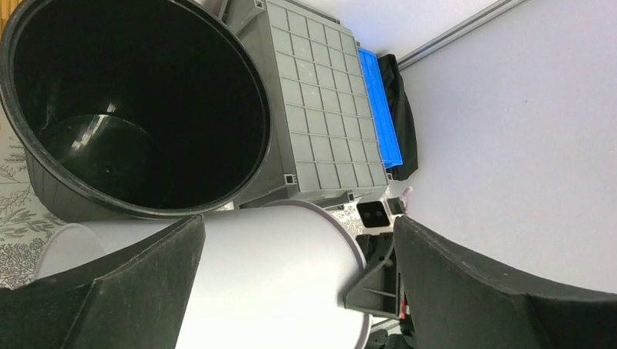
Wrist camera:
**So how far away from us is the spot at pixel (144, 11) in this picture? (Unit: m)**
About 0.341m.

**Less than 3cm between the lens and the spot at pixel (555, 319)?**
Nope.

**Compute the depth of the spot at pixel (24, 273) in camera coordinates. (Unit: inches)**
About 15.9in.

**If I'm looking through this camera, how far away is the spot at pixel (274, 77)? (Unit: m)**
About 0.565m.

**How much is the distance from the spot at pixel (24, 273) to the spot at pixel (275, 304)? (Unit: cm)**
About 35.1cm.

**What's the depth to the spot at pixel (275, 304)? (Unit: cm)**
About 28.3cm.

